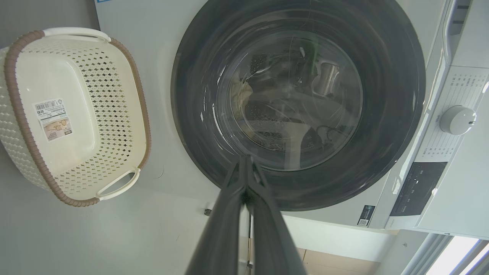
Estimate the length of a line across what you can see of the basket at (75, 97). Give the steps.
Actual size ≈ 29.0 cm
Opposite edges: (75, 27), (75, 206)
Apparent size = 206 - 27 = 179 px
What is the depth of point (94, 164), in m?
0.435
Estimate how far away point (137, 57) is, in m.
0.440
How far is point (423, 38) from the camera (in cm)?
29.5
